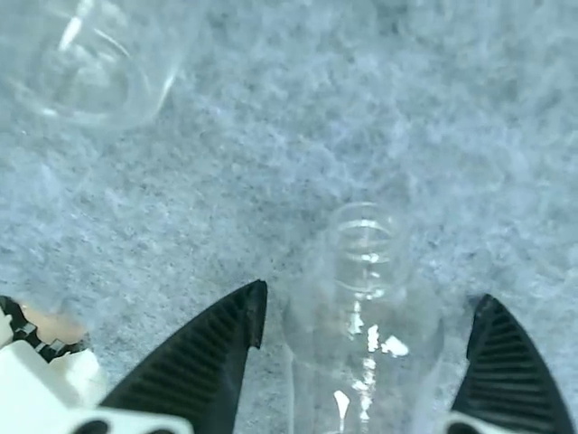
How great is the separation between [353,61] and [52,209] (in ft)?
0.366

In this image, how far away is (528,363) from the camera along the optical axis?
8.7 centimetres

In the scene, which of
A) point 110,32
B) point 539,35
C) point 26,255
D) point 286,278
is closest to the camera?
point 539,35

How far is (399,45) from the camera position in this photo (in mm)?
89

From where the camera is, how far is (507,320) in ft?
0.336

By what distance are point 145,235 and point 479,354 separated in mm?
104

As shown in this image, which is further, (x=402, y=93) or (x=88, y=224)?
(x=88, y=224)

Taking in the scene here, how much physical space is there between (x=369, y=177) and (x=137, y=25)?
6.9cm

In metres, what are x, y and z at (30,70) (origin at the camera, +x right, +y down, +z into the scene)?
(-0.076, -0.042, 0.115)

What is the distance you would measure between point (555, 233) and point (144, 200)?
0.115 metres

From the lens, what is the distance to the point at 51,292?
0.528 feet

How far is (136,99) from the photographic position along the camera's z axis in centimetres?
11.1

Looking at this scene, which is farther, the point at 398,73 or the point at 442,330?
the point at 442,330

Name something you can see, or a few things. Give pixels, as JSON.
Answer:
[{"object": "clear bottle", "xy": [367, 271]}]

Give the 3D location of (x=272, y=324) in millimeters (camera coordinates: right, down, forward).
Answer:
(-9, 36, 136)

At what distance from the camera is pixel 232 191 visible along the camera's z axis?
0.389 feet

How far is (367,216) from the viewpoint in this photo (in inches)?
4.38

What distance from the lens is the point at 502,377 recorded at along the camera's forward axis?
0.279 feet
